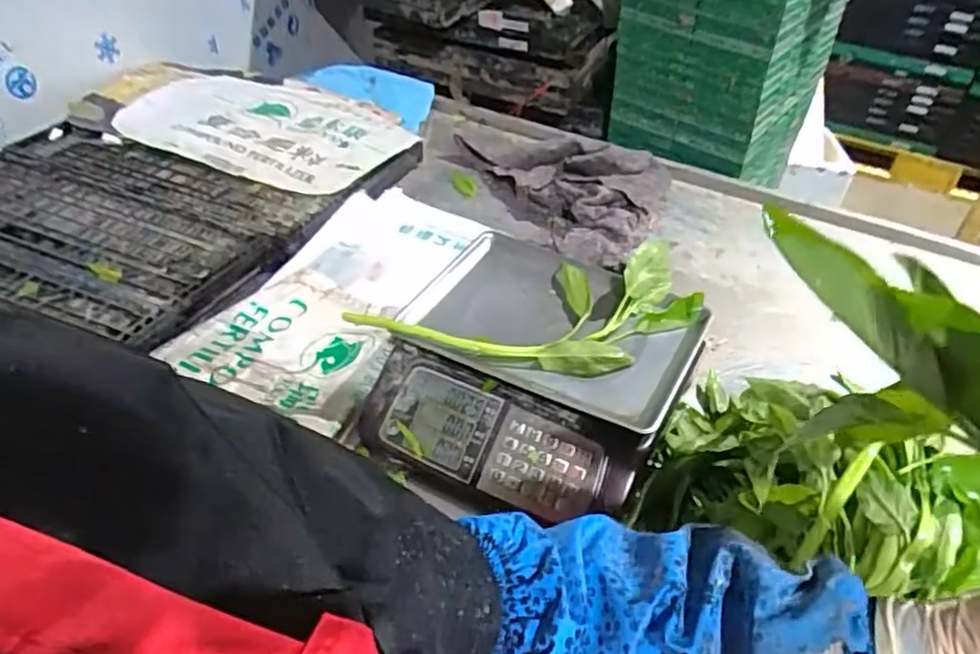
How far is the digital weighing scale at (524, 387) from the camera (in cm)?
82.1
